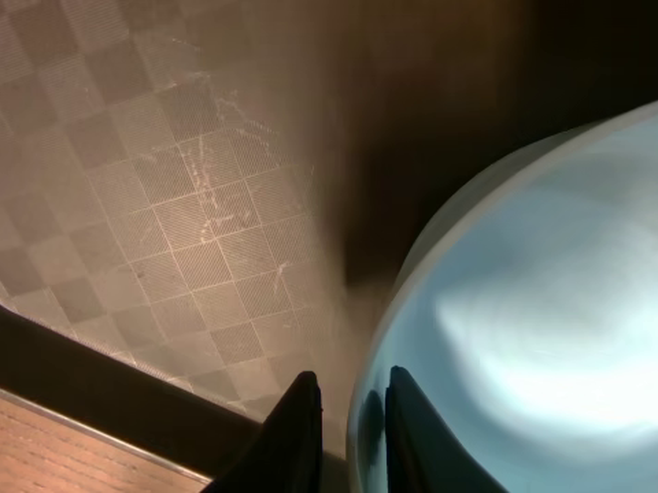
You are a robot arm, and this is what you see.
Which way is the light blue bowl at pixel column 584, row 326, left or right of the gripper jaws?
right
In the direction the gripper is pointing, how far off is the light blue bowl, in cm?
2.4 cm
